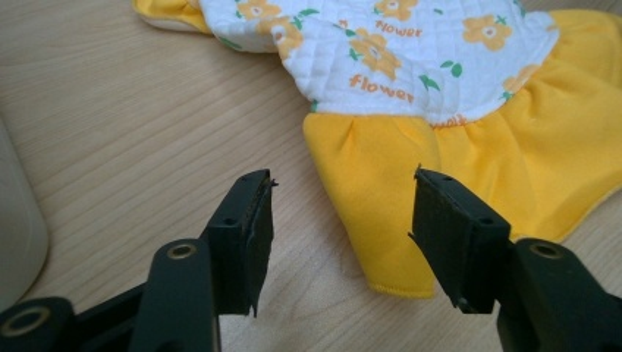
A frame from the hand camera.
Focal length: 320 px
* **depth reading for the surface at (x=305, y=324):** 12.9 centimeters.
* **distance from camera to the surface at (x=257, y=191):** 8.9 centimeters.
* **further back: the surface at (x=427, y=324) or the surface at (x=109, y=134):** The surface at (x=109, y=134).
* **nearest pick (the surface at (x=201, y=151), the surface at (x=314, y=327)):** The surface at (x=314, y=327).
* **viewer distance to the surface at (x=439, y=211):** 8.5 centimeters.
